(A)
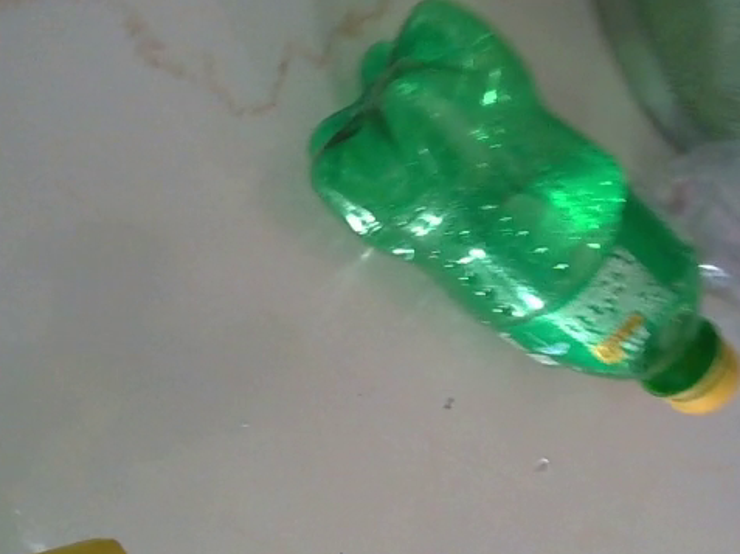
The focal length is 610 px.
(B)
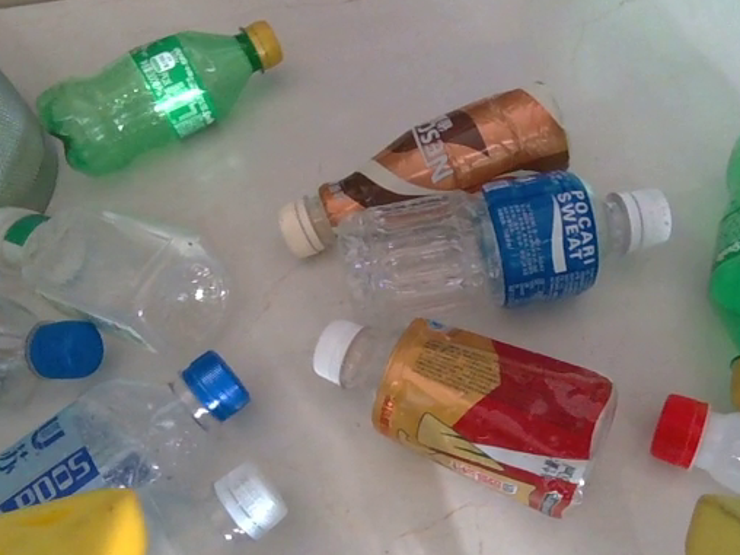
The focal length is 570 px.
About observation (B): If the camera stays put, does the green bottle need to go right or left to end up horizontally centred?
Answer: Right
